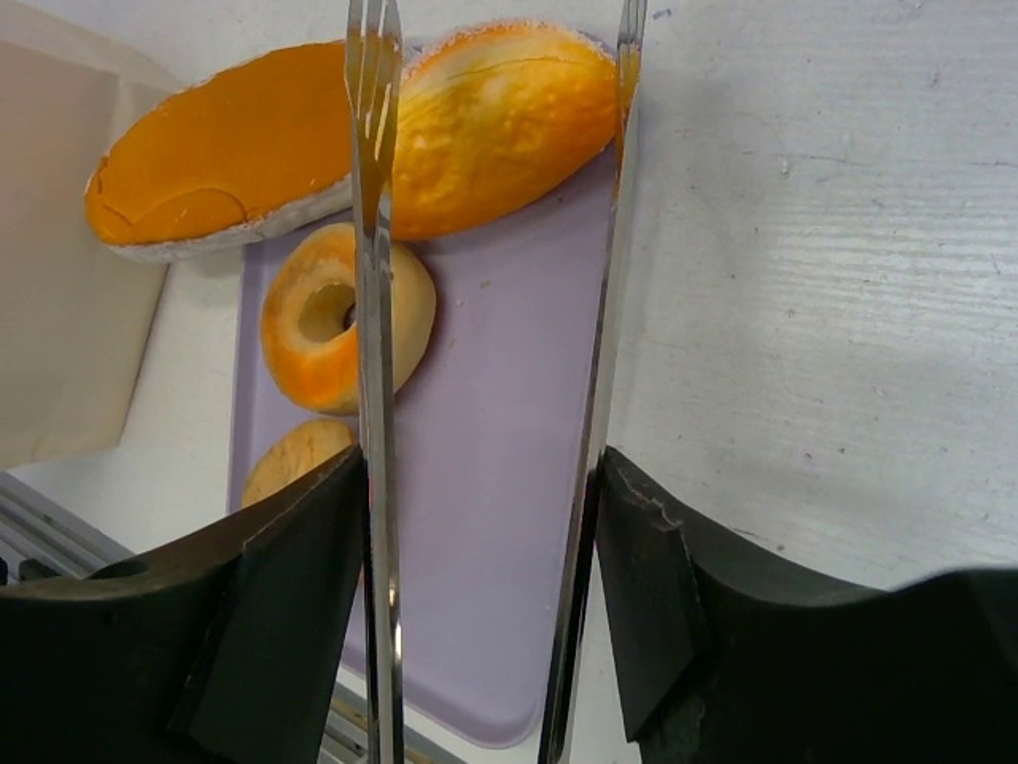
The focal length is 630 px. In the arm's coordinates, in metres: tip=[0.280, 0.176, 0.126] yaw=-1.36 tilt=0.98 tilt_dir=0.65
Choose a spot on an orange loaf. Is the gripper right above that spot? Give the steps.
Orange loaf: at (506, 104)
Going straight down, the gripper lands at: (651, 425)
Offset right in the image ≈ -0.028 m
Offset up in the image ≈ 0.109 m
Image right, in the arm's axes = (cos(yaw), sin(yaw)) = (cos(-1.36), sin(-1.36)) = (0.209, -0.978)
Image up, in the arm's axes = (-sin(yaw), cos(yaw)) = (0.978, 0.209)
Move = offset right * image right + offset up * image up = -0.028 * (0.209, -0.978) + 0.109 * (0.978, 0.209) = (0.101, 0.050) m
Goal = tip + move = (0.280, 0.176) + (0.101, 0.050) = (0.381, 0.226) m
Distance to move = sqrt(0.101^2 + 0.050^2) = 0.113 m
Lined up (within 0.02 m)? 0.113 >= 0.02, so no
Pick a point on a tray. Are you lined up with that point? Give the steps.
Tray: at (489, 413)
Going straight down, the gripper lands at: (651, 425)
Offset right in the image ≈ -0.075 m
Offset up in the image ≈ 0.002 m
Image right, in the arm's axes = (cos(yaw), sin(yaw)) = (cos(-1.36), sin(-1.36)) = (0.209, -0.978)
Image up, in the arm's axes = (-sin(yaw), cos(yaw)) = (0.978, 0.209)
Move = offset right * image right + offset up * image up = -0.075 * (0.209, -0.978) + 0.002 * (0.978, 0.209) = (-0.014, 0.074) m
Goal = tip + move = (0.280, 0.176) + (-0.014, 0.074) = (0.266, 0.250) m
Distance to move = sqrt((-0.014)^2 + 0.074^2) = 0.075 m
Lined up (within 0.02 m)? 0.075 >= 0.02, so no
